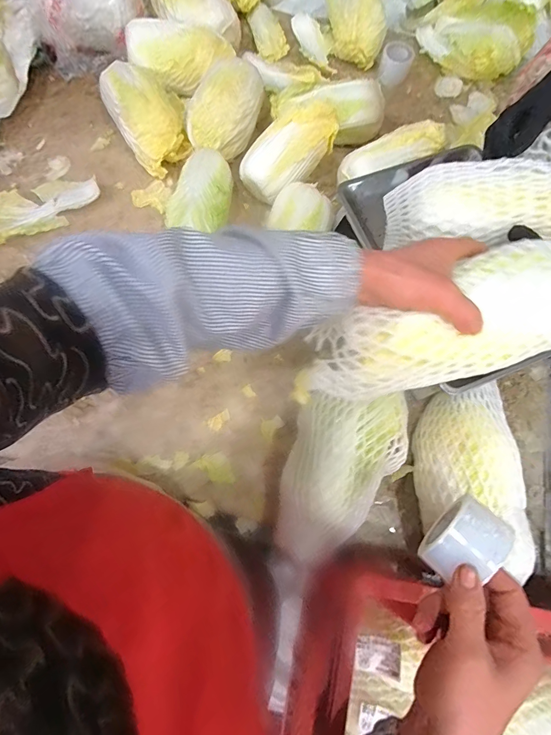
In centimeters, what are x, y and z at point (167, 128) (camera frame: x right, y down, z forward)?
(-17.4, -38.4, 57.3)

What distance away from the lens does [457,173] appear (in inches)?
15.32

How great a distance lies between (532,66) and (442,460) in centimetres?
49.7

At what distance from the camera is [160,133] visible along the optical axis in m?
0.575

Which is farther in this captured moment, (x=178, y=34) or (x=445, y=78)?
(x=445, y=78)

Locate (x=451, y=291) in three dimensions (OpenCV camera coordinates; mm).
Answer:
(142, -61, 288)

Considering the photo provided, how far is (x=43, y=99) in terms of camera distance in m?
0.672

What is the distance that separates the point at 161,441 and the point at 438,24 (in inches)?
38.55

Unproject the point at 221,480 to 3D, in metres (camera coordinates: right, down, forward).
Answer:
(-0.074, 0.154, 0.487)

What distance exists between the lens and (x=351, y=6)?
665mm

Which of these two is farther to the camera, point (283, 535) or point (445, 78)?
point (445, 78)

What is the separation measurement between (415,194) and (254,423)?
1.154 ft

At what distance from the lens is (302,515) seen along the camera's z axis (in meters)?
0.406

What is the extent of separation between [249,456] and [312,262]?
0.995 feet

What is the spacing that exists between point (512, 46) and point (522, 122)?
499 millimetres

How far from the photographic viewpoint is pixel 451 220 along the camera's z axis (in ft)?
1.275

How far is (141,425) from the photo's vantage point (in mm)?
509

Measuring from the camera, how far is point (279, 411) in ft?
1.706

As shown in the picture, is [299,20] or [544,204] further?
[299,20]

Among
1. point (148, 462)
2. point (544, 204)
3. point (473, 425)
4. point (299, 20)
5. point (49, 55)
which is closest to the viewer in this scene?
point (544, 204)

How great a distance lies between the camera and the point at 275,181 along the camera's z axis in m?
0.562

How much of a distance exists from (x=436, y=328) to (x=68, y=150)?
2.337ft

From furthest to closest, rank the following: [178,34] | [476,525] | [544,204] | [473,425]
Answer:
[178,34], [473,425], [544,204], [476,525]
